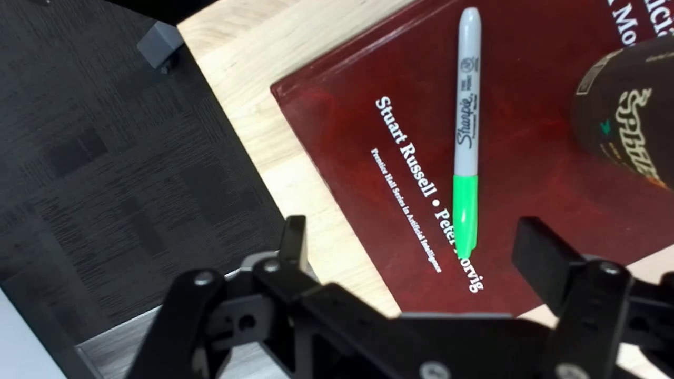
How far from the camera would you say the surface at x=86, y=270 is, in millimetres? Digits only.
1304
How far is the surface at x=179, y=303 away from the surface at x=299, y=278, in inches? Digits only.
1.2
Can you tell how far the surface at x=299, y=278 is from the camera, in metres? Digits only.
0.109
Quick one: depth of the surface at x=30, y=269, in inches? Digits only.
51.6
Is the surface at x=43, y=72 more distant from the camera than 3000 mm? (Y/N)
N
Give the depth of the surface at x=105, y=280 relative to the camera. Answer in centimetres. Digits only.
131.4
